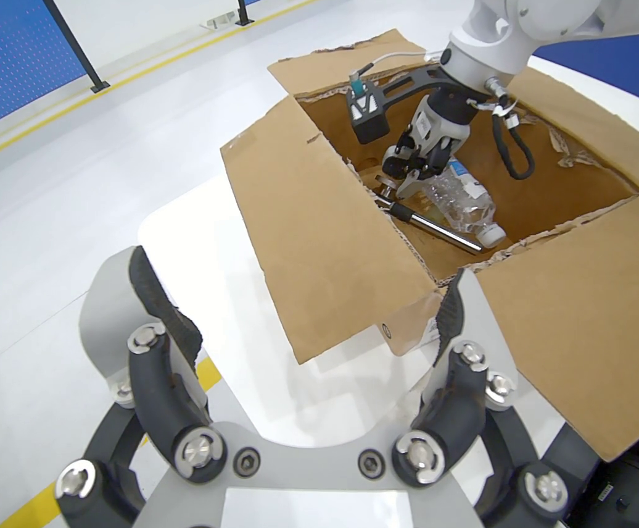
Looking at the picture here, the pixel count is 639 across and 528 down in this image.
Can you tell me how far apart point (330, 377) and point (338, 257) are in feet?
0.50

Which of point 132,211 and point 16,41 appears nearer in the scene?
point 132,211

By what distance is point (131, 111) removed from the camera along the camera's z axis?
1854 millimetres

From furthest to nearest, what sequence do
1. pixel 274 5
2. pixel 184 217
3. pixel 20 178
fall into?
pixel 274 5 > pixel 20 178 > pixel 184 217

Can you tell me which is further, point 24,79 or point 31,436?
point 24,79

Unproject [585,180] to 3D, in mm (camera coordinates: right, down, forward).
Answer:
(279, -88, 304)

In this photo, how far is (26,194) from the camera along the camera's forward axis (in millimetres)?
1491

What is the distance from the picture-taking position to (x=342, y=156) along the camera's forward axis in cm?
46.9

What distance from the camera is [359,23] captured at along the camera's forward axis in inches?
92.63

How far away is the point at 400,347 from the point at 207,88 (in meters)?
2.24

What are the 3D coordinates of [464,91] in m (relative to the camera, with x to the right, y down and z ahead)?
(0.146, -0.173, 0.290)

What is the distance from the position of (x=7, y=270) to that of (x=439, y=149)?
181.3cm

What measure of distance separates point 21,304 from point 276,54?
7.329ft

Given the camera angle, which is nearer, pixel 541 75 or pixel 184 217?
pixel 541 75

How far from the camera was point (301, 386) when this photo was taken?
1.061ft

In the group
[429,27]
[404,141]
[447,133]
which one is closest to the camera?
[447,133]

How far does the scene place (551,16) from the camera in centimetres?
21.6

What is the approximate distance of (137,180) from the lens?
1473 mm

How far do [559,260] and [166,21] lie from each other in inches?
121.09

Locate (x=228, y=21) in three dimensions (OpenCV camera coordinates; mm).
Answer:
(-820, -2197, 2494)

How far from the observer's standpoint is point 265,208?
0.29 m

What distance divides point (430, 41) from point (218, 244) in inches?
98.15

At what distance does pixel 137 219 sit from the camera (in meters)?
1.32
